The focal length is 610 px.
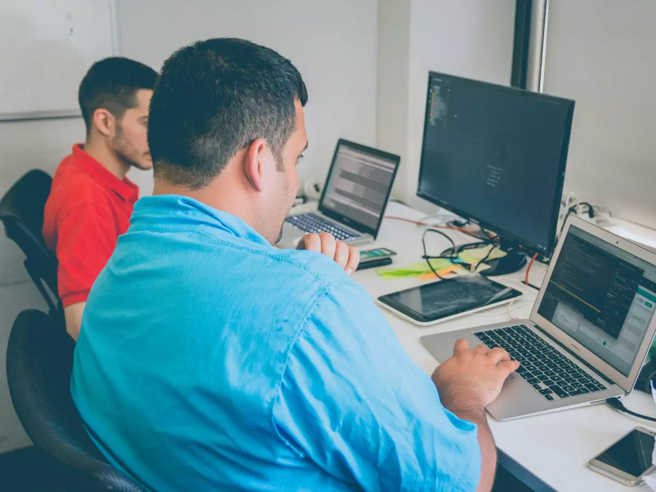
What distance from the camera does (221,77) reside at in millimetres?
940

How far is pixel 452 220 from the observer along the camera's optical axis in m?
2.22

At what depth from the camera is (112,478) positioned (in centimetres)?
68

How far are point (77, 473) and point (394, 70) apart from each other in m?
2.09

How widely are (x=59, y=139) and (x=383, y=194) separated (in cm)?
110

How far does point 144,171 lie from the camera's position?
2234 millimetres

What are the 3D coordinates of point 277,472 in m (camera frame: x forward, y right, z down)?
(0.76, -0.06, 0.28)

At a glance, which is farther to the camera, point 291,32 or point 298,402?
point 291,32

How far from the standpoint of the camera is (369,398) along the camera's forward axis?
77 cm

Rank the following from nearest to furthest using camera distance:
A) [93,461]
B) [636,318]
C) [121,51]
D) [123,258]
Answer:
[93,461], [123,258], [636,318], [121,51]

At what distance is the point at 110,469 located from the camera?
0.69 metres

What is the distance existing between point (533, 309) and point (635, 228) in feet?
1.88

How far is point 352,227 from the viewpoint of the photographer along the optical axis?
212 centimetres

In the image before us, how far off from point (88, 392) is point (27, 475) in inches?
59.5

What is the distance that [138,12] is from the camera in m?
2.08

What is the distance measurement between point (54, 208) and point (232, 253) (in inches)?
43.0

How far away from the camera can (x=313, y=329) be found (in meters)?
0.73

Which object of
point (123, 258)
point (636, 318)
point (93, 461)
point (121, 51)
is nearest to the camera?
point (93, 461)

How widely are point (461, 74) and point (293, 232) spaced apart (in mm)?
951

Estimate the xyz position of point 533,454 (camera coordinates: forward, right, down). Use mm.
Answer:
(1004, 337, 341)

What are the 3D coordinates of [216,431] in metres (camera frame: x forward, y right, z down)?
(0.74, -0.13, 0.22)

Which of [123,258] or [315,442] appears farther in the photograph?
[123,258]

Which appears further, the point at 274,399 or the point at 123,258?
the point at 123,258
